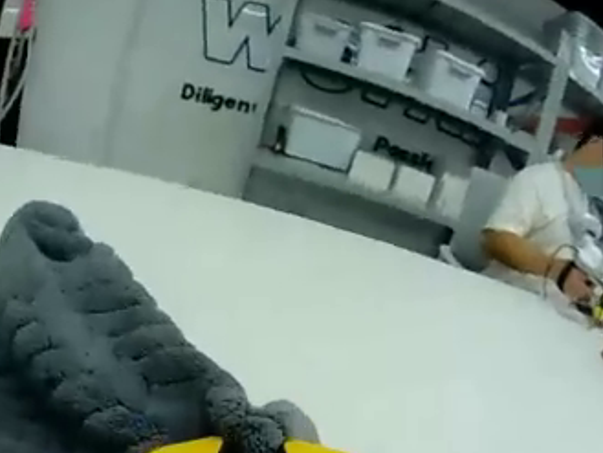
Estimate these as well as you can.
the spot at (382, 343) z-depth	47.1 centimetres
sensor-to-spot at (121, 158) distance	238.4 centimetres
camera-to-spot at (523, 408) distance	41.5 centimetres
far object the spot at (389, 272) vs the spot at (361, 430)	The spot at (389, 272)
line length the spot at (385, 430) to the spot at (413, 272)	49.9 centimetres
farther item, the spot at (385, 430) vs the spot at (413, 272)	The spot at (413, 272)
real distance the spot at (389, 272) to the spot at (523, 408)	37.6 centimetres
